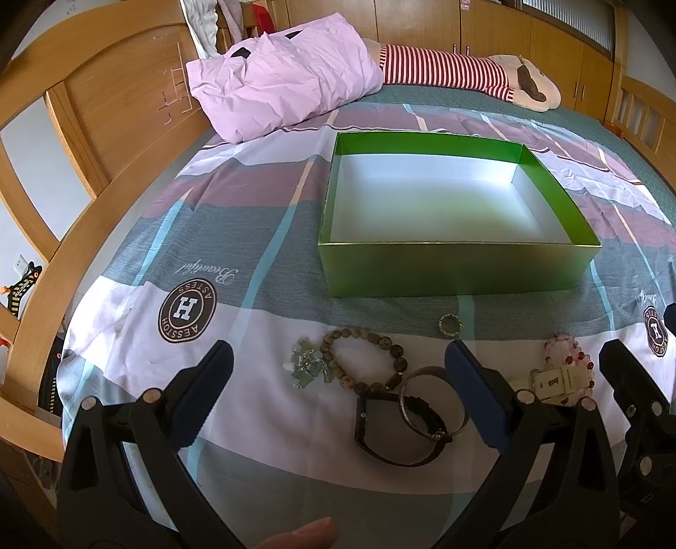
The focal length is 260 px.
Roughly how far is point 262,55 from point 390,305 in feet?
1.971

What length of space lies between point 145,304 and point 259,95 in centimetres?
49.0

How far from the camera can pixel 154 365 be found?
0.656ft

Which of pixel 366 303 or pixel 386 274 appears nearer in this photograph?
pixel 386 274

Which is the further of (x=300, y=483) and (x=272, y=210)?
(x=272, y=210)

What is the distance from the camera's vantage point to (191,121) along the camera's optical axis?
0.484m

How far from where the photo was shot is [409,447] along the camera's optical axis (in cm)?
14.7

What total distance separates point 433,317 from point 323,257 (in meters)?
0.107

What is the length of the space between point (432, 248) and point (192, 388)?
0.165 m

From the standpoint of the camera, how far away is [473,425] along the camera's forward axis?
0.149m

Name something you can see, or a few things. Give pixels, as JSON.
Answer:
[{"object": "brown bead bracelet", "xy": [366, 359]}]

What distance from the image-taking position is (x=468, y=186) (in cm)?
31.9

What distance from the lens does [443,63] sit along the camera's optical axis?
669mm

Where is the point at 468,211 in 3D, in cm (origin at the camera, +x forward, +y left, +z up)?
(28.8, -16.2, 7.0)

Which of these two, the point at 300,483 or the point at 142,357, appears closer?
the point at 300,483

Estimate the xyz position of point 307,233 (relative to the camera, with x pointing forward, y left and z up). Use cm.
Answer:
(28.8, 3.4, 3.9)

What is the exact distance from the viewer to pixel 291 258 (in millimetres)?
268

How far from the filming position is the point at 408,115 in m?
0.511
